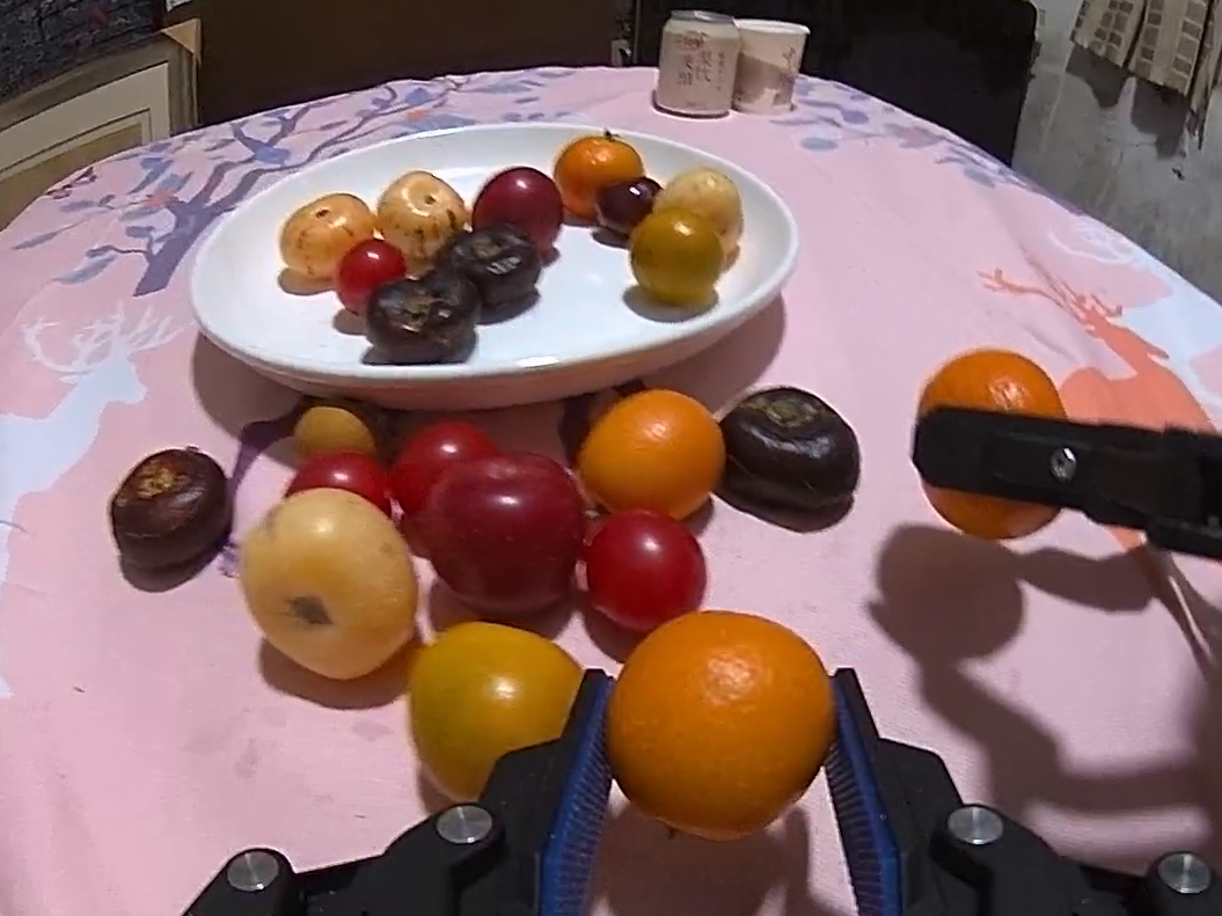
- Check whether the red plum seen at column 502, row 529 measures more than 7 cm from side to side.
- no
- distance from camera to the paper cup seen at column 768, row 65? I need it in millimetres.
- 529 mm
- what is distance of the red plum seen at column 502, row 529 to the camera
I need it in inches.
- 5.9 in
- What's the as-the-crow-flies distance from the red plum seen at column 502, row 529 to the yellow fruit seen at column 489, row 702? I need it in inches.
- 1.7 in
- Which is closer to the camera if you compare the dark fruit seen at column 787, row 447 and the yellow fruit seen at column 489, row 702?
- the yellow fruit
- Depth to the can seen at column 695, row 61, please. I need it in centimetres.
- 49.7 cm
